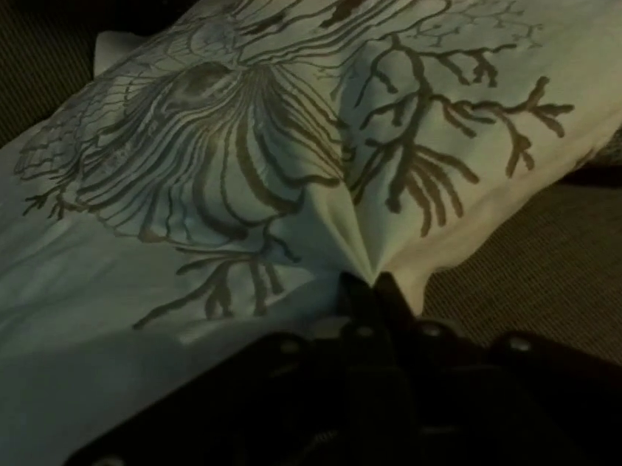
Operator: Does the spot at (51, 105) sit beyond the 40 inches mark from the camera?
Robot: No
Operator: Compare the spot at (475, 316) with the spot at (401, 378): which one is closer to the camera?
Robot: spot at (401, 378)
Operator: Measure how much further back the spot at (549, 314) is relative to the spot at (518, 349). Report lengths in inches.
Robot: 19.0
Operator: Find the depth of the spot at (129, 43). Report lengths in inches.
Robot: 21.8
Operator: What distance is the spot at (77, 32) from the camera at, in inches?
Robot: 20.7
